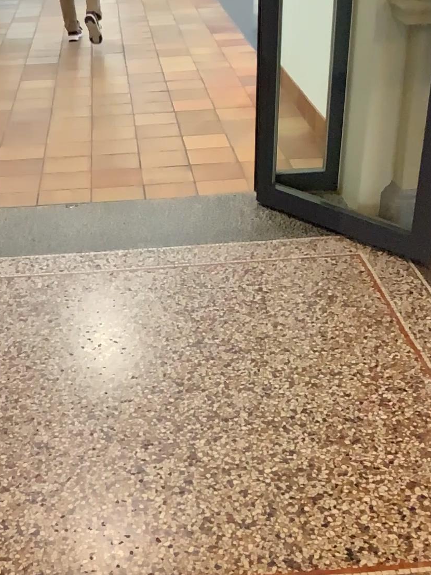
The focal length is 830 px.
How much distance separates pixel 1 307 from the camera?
2.99 meters

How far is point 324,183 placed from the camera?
374 cm

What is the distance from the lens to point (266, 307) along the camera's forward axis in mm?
2970

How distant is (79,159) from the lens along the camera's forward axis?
4.37 m

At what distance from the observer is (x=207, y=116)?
4.98 meters

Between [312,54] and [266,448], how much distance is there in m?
2.85

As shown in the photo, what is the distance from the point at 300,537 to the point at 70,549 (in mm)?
548

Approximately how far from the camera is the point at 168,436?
2.31m

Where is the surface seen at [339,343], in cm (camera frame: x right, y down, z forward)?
(41, 18, 275)

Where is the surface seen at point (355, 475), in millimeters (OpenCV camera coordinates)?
(366, 490, 2154)

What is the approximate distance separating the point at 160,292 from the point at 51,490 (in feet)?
3.70

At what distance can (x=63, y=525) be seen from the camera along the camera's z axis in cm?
199

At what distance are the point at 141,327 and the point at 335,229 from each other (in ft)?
3.51

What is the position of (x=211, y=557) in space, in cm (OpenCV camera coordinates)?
(-1, 63, 190)

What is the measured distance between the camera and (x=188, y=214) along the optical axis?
3.74 meters

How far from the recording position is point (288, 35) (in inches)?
182
